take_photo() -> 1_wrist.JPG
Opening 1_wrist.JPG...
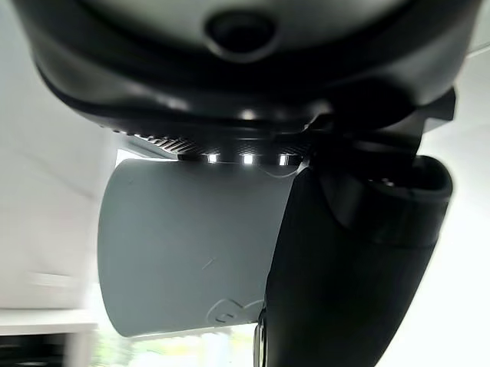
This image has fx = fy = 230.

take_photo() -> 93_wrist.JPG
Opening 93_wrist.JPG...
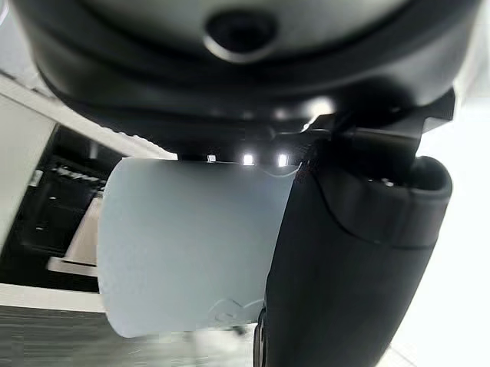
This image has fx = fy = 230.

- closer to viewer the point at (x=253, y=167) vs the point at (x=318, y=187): The point at (x=318, y=187)
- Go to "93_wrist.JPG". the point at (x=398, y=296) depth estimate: 63 mm
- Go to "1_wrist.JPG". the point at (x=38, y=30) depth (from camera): 44 mm
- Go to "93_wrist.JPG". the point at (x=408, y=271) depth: 61 mm
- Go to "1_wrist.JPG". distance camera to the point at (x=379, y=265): 64 mm
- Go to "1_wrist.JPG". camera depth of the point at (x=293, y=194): 75 mm
